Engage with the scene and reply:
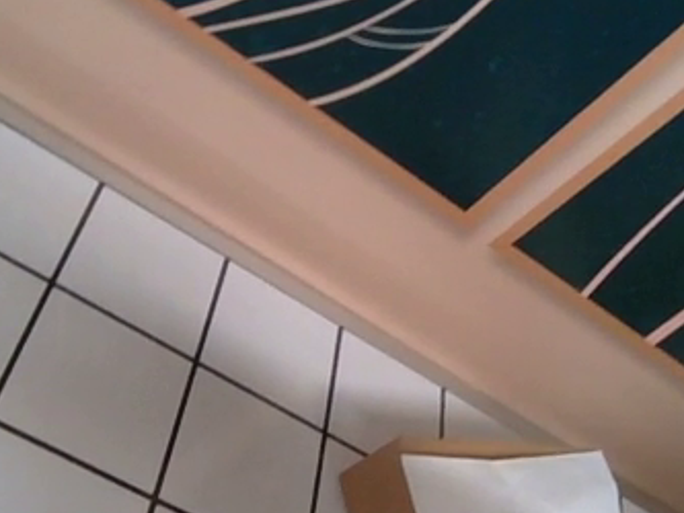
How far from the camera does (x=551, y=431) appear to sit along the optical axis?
2.316 ft

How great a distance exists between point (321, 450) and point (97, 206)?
21.6 centimetres

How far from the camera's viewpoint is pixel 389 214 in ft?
1.92

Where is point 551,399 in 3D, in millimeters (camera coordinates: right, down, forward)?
(174, 120, 691)

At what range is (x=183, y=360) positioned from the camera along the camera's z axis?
0.49m

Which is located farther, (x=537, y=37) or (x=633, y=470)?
(x=633, y=470)

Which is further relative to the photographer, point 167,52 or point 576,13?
point 167,52

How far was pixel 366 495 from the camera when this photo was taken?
1.605 ft

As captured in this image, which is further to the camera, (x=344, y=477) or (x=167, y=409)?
(x=344, y=477)

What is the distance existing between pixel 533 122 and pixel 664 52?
0.08 m

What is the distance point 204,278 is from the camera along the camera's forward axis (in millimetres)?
546

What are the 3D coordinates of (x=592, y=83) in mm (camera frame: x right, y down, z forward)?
(146, -101, 510)

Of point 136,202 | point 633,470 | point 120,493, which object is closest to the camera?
point 120,493

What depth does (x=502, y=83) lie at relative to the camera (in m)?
0.51

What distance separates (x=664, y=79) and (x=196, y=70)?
28.0 cm

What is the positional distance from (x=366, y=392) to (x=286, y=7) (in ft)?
0.86

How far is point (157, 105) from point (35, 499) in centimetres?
27.6

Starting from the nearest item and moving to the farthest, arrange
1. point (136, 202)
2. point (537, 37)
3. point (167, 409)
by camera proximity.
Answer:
point (167, 409)
point (537, 37)
point (136, 202)

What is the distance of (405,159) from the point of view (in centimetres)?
55.4

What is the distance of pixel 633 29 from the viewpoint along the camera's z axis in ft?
1.60

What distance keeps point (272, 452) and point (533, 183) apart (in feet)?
0.81

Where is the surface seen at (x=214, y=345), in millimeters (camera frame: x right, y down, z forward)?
(-82, 57, 514)

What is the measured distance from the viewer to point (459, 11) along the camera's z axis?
48.9 centimetres
